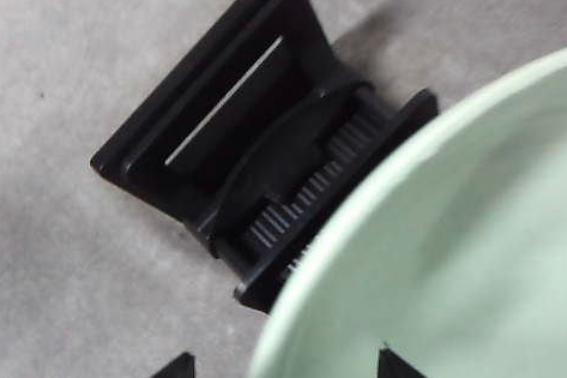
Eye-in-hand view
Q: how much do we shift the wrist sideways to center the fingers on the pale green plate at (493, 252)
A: Close to 2.4 inches to the right.
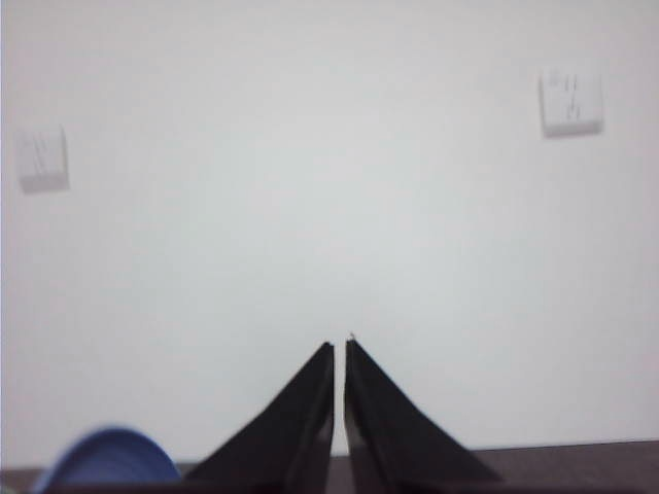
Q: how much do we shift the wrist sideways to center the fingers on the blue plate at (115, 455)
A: Close to 6.8 inches to the left.
